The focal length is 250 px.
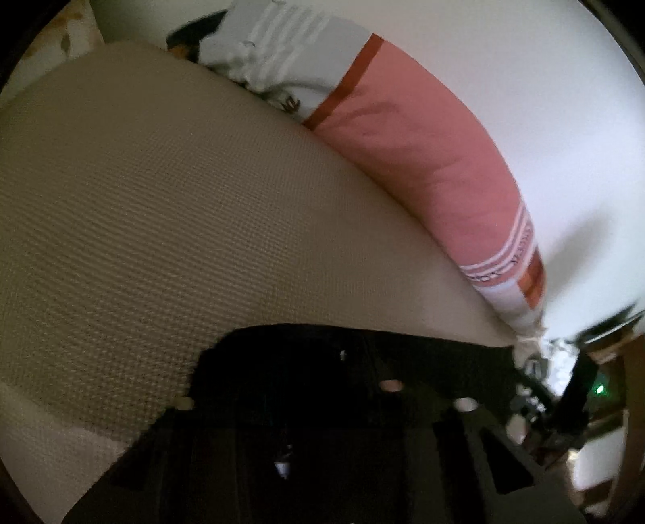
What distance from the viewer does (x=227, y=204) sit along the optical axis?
0.120 m

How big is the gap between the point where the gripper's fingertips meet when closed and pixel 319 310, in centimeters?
1.4

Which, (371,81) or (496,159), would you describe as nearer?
(371,81)

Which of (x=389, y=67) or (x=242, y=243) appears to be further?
(x=389, y=67)

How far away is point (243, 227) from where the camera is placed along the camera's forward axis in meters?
0.121

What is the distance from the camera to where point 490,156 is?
237 millimetres

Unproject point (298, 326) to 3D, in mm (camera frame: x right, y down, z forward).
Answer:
(-12, 27, 122)

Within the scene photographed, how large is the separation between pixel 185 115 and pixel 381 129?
6.75 inches

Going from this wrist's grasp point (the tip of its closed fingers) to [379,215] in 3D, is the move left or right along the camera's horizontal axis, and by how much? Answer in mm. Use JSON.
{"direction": "right", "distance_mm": 53}

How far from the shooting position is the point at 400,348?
0.515 ft

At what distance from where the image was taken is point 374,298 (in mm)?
168

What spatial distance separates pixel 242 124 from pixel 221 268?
4.64 inches

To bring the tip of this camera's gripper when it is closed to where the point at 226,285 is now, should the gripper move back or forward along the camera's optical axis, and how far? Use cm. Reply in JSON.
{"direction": "back", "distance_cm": 2.8}

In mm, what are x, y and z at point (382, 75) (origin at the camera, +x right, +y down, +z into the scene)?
(56, -183, 173)

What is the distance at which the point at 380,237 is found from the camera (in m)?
0.209

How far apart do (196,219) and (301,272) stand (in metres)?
0.062

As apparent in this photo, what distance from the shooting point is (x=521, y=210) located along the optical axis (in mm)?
281

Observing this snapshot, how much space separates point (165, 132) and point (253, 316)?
0.388ft

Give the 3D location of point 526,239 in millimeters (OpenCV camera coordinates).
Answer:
(325, -52, 295)

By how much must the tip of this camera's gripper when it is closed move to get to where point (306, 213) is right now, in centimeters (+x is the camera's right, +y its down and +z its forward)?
(-1.0, -7.2, 2.7)

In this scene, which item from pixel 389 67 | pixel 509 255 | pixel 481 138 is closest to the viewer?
pixel 389 67

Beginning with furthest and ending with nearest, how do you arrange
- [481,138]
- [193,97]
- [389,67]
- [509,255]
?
[509,255]
[481,138]
[389,67]
[193,97]

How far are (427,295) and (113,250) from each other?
243 millimetres

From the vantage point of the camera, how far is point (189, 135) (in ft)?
0.386

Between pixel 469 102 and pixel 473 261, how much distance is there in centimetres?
22.3

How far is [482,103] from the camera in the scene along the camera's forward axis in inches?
8.42
